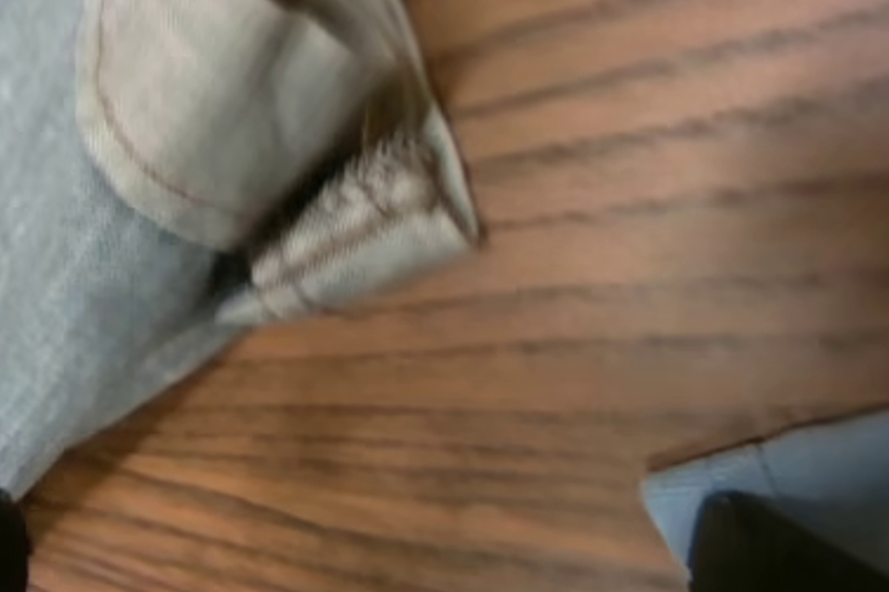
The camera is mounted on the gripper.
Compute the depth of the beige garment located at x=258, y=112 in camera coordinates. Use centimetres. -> 11.5
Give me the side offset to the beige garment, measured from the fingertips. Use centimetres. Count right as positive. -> -1.5
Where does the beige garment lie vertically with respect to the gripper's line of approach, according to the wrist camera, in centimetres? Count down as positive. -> -4.2
